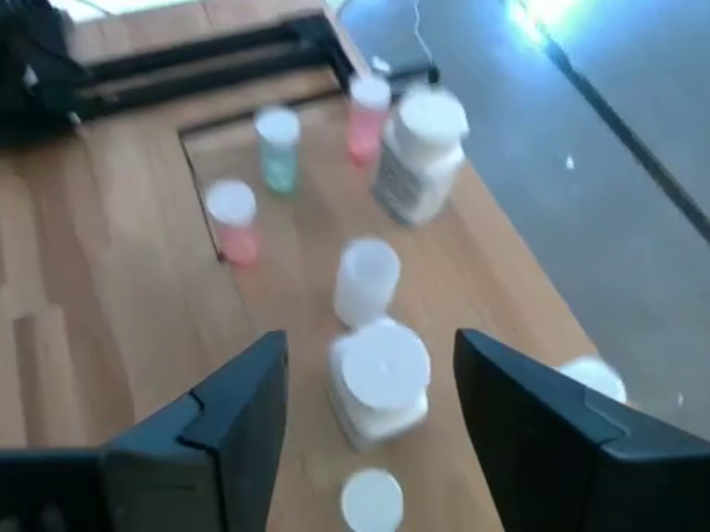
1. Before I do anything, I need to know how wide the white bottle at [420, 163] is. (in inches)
2.0
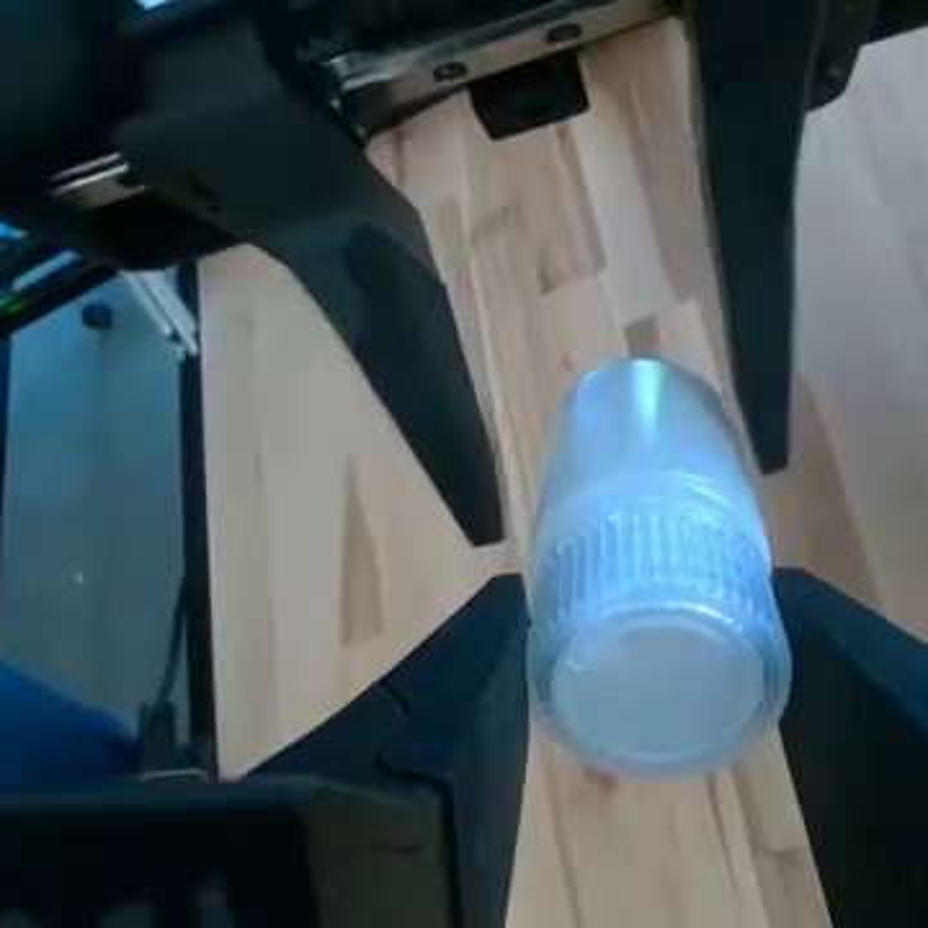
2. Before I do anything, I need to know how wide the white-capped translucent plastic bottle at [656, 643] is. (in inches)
1.1
